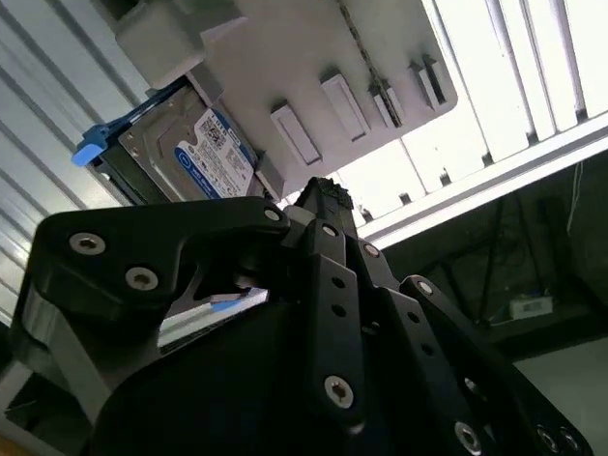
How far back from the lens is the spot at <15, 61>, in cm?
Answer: 30.3cm
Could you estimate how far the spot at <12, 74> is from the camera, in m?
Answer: 0.309m
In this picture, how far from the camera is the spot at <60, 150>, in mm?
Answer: 344mm
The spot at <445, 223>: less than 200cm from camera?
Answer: Yep
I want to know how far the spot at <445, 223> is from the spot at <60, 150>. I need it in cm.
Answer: 121.1cm
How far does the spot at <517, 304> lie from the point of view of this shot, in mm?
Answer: 1508mm
